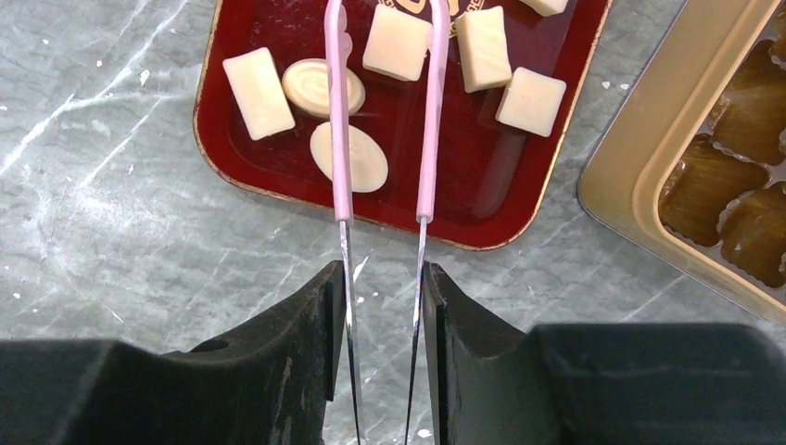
How far must I translate sideways so my jaws align with the red tray near (495, 164) (cm)? Tell me briefly.
Answer: For the red tray near (495, 164): 5.6 centimetres to the right.
Teleop check — nudging the hand 3 centimetres forward, would it still be short of the red tray near (495, 164)?
Answer: yes
